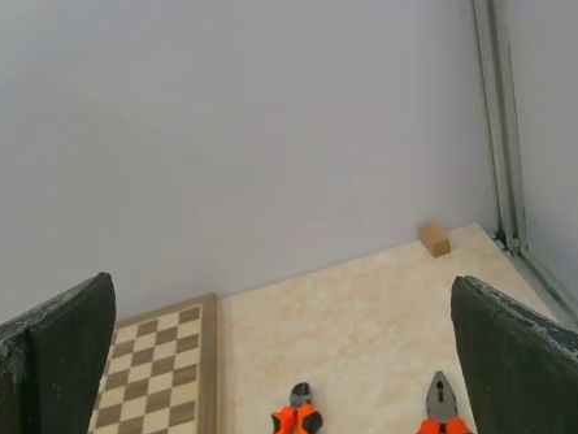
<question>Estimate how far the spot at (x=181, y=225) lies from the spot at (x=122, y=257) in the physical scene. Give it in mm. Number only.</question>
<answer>97</answer>
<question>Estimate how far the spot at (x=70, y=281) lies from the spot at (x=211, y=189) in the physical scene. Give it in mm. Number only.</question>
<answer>247</answer>
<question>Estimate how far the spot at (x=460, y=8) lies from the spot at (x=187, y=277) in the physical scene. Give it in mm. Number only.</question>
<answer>515</answer>
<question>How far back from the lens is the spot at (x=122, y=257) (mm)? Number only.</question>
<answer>794</answer>
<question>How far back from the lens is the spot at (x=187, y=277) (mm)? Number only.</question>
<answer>820</answer>
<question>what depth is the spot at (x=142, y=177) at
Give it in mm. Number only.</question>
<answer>741</answer>
